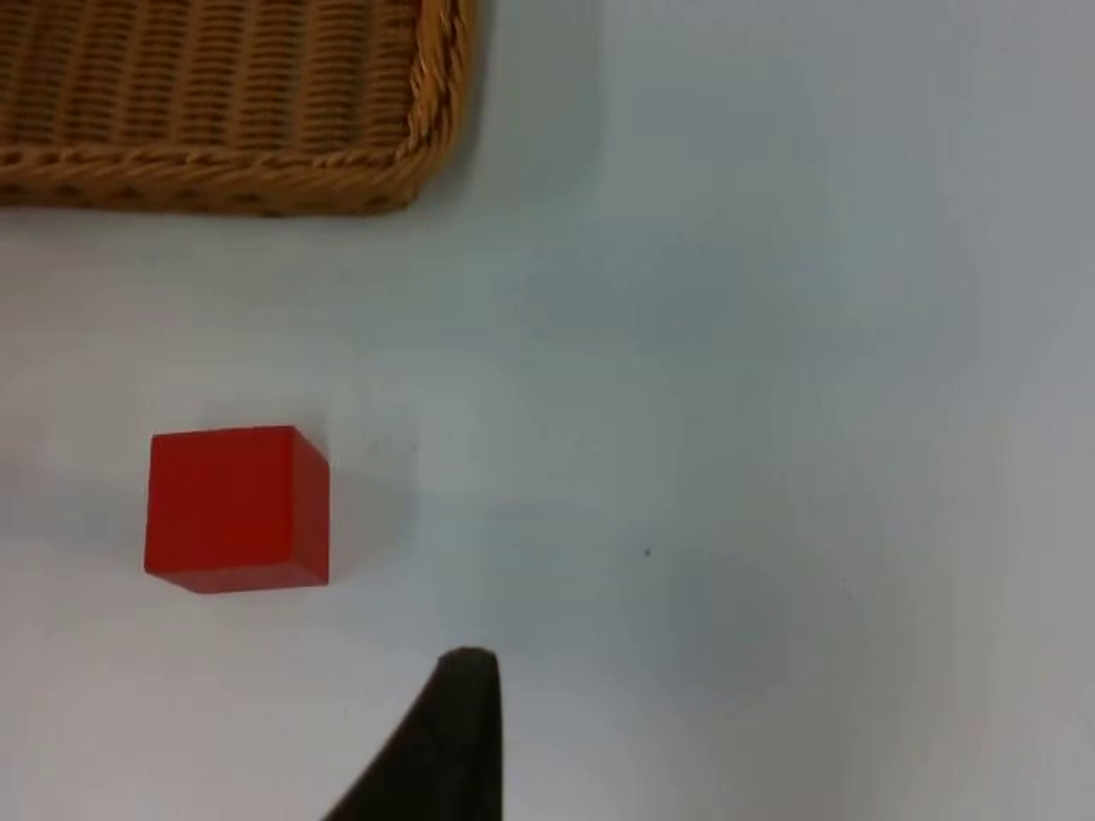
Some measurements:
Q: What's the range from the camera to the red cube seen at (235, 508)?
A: roughly 13.9 inches
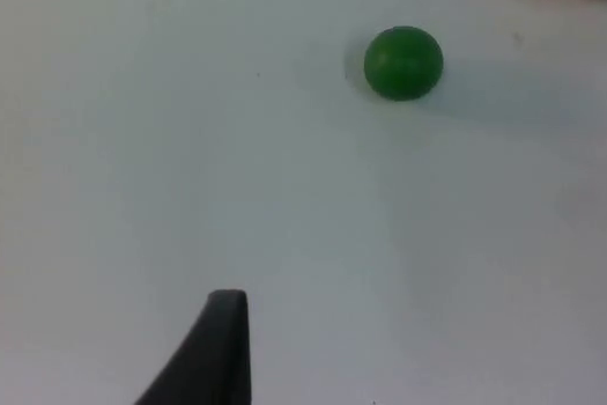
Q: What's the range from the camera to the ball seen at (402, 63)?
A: roughly 15.4 inches
